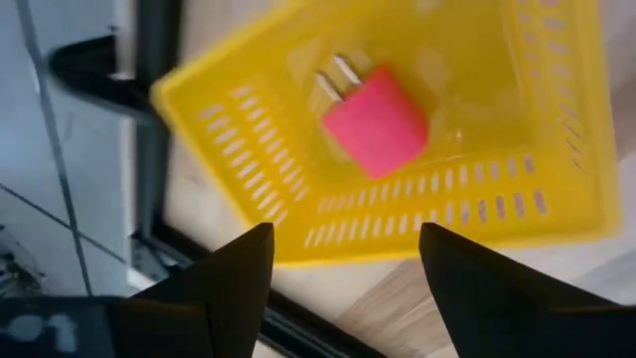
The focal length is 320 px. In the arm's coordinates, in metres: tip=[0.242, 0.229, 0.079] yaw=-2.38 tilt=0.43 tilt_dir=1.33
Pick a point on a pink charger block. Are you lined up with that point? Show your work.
Pink charger block: at (376, 123)
Going straight down, the gripper lands at: (388, 154)
Gap right in the image ≈ -0.008 m
Gap up in the image ≈ 0.015 m
Image right, in the arm's axes = (cos(yaw), sin(yaw)) = (cos(-2.38), sin(-2.38)) = (-0.724, -0.690)
Image up, in the arm's axes = (-sin(yaw), cos(yaw)) = (0.690, -0.724)
Move = gap right * image right + gap up * image up = -0.008 * (-0.724, -0.690) + 0.015 * (0.690, -0.724) = (0.016, -0.005) m
Target = tip + move = (0.242, 0.229) + (0.016, -0.005) = (0.258, 0.224) m
Distance to move = sqrt(0.016^2 + (-0.005)^2) = 0.017 m
Lined up (within 0.02 m)? 0.017 < 0.02, so yes
